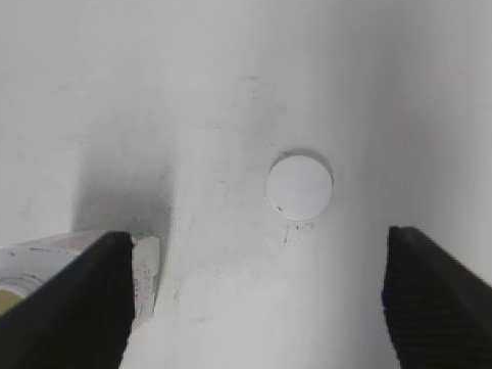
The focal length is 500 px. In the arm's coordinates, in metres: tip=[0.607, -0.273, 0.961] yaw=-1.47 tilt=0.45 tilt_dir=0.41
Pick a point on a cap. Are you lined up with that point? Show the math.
Cap: at (300, 186)
Going straight down, the gripper lands at: (296, 204)
Offset right in the image ≈ 0.003 m
Offset up in the image ≈ 0.011 m
Image right, in the arm's axes = (cos(yaw), sin(yaw)) = (cos(-1.47), sin(-1.47)) = (0.101, -0.995)
Image up, in the arm's axes = (-sin(yaw), cos(yaw)) = (0.995, 0.101)
Move = offset right × image right + offset up × image up = 0.003 × (0.101, -0.995) + 0.011 × (0.995, 0.101) = (0.011, -0.002) m
Target = tip + move = (0.607, -0.273) + (0.011, -0.002) = (0.618, -0.275) m
Length of the move = √(0.011² + (-0.002)²) = 0.011 m
Lined up (within 0.02 m)? 0.011 < 0.02, so yes
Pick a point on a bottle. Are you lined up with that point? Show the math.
Bottle: at (12, 278)
Going straight down, the gripper lands at: (296, 204)
Offset right in the image ≈ -0.109 m
Offset up in the image ≈ -0.021 m
Image right, in the arm's axes = (cos(yaw), sin(yaw)) = (cos(-1.47), sin(-1.47)) = (0.101, -0.995)
Image up, in the arm's axes = (-sin(yaw), cos(yaw)) = (0.995, 0.101)
Move = offset right × image right + offset up × image up = -0.109 × (0.101, -0.995) + (-0.021) × (0.995, 0.101) = (-0.032, 0.106) m
Target = tip + move = (0.607, -0.273) + (-0.032, 0.106) = (0.575, -0.167) m
Length of the move = √((-0.032)² + 0.106²) = 0.111 m
Lined up (within 0.02 m)? 0.111 ≥ 0.02, so no
